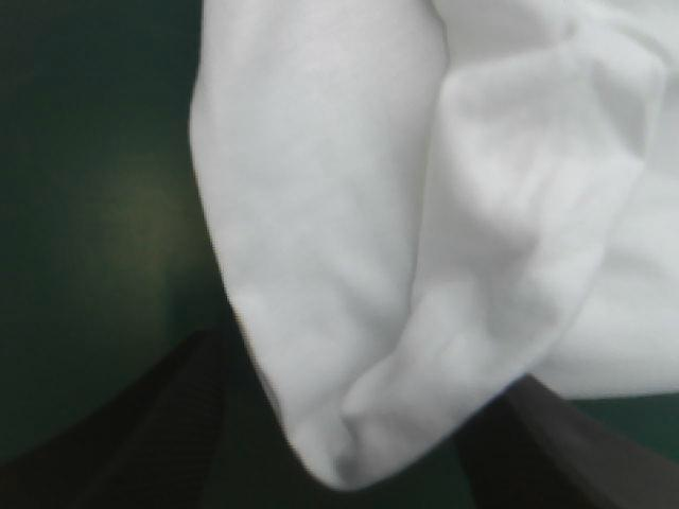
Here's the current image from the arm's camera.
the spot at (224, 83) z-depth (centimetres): 10.5
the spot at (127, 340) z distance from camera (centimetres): 12.5
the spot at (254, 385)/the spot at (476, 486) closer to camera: spot at (476, 486)
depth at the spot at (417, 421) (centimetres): 9.2
